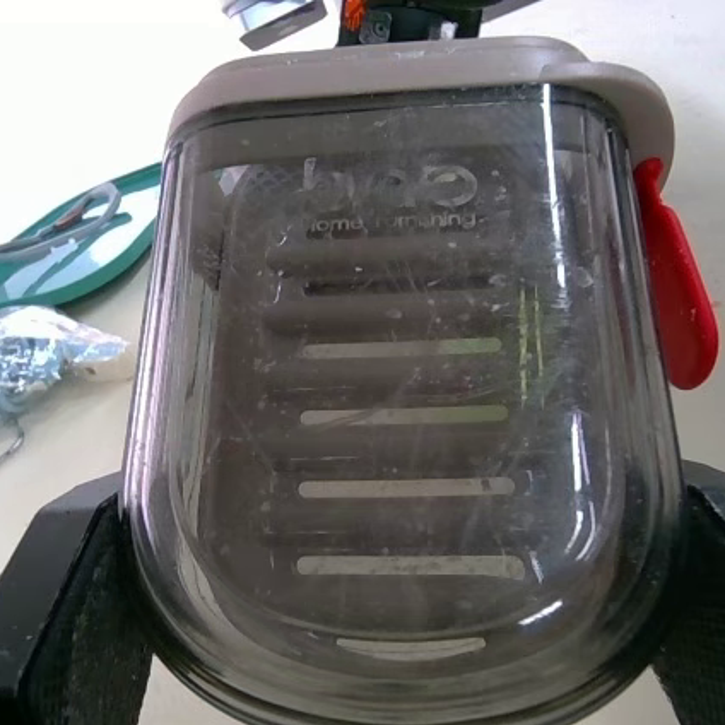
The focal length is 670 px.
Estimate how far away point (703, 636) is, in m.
0.07
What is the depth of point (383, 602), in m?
0.07
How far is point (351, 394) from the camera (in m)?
0.08
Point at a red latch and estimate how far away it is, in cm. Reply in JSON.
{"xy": [671, 272], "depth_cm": 9.0}
